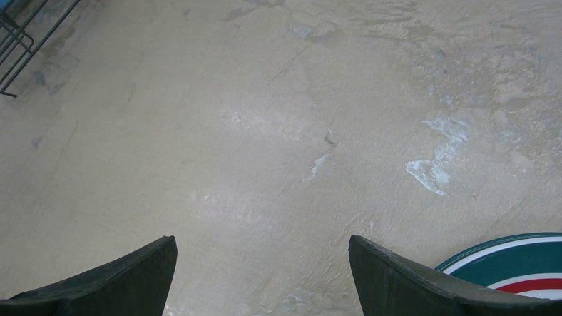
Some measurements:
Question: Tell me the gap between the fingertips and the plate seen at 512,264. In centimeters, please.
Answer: approx. 14.5cm

